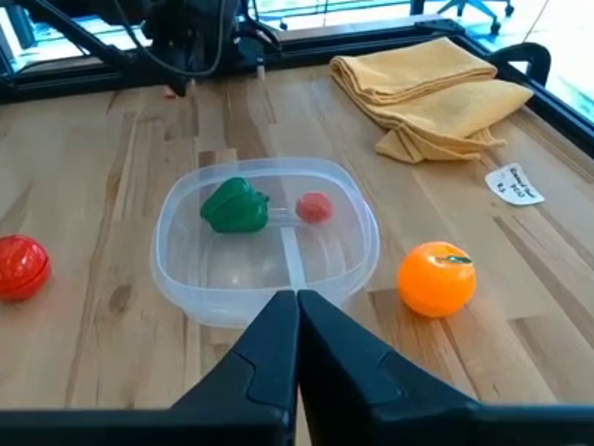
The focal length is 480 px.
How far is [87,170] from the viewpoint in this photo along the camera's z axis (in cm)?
53.0

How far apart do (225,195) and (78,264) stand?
5.76 inches

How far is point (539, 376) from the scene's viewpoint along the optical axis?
1.052ft

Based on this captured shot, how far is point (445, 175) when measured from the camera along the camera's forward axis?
0.507m

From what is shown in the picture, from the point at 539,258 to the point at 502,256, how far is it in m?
0.028

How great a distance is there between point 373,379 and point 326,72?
714 millimetres

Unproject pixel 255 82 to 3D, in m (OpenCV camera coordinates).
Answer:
(-0.064, -0.210, 0.710)

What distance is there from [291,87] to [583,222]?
414 millimetres

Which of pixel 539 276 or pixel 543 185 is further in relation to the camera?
pixel 543 185

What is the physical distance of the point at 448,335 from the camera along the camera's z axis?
346mm

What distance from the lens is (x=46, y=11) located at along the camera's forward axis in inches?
24.76

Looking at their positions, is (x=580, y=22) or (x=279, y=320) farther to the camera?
(x=580, y=22)

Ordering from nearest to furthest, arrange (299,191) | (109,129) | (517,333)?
1. (517,333)
2. (299,191)
3. (109,129)

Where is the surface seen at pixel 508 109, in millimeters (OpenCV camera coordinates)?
(247, -134, 584)

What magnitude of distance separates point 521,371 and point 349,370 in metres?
0.301

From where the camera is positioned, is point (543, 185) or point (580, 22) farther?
point (580, 22)

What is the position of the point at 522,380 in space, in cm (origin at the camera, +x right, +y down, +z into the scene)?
(14.5, 10.2, 31.9)

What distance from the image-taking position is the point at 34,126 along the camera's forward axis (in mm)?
623

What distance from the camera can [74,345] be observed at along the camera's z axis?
338mm

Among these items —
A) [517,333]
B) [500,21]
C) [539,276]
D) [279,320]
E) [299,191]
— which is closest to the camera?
[279,320]

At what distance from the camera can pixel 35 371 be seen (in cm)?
32.0

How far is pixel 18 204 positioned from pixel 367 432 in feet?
1.718

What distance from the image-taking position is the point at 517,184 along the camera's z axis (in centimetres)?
48.7
